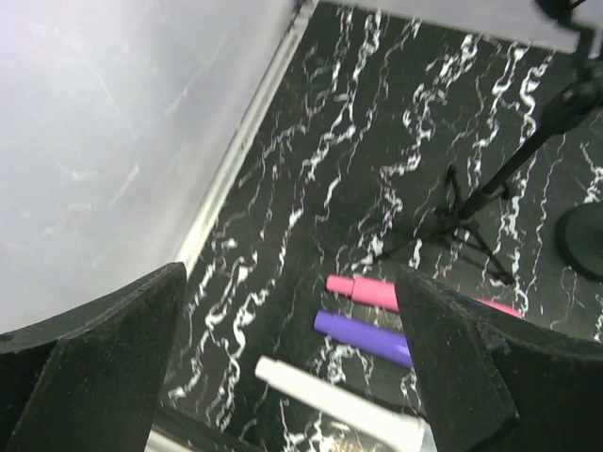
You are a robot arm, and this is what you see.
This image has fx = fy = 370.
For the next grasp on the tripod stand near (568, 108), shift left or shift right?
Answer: right
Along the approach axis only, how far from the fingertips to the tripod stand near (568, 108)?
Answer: 119 mm
